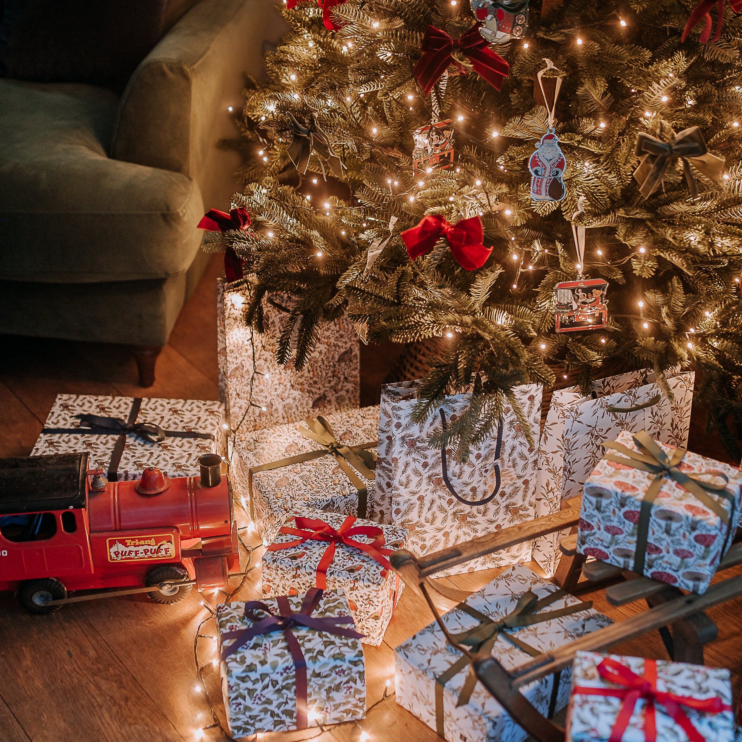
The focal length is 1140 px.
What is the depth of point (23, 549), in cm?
173.3
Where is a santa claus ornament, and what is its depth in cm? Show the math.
Pixel: (547, 153)
Edge pixels: (546, 200), (549, 59)
Apparent size = √((549 - 546)² + (200 - 59)²) = 141 px
Real size ≈ 20.4 cm
Depth = focal length × real size / apparent size = 1140 × 20.4 / 141 = 164.9 cm
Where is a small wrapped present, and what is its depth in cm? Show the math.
Pixel: (135, 432)
Edge pixels: (41, 431), (225, 437)
Apparent size = √((225 - 41)² + (437 - 431)²) = 184 px
Real size ≈ 32.3 cm
Depth = focal length × real size / apparent size = 1140 × 32.3 / 184 = 200.1 cm
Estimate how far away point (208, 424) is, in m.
2.055
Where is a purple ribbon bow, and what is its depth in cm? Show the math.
Pixel: (291, 640)
Edge pixels: (245, 613), (359, 638)
Apparent size = √((359 - 245)² + (638 - 613)²) = 117 px
Real size ≈ 16.5 cm
Depth = focal length × real size / apparent size = 1140 × 16.5 / 117 = 160.8 cm
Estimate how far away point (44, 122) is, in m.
2.341
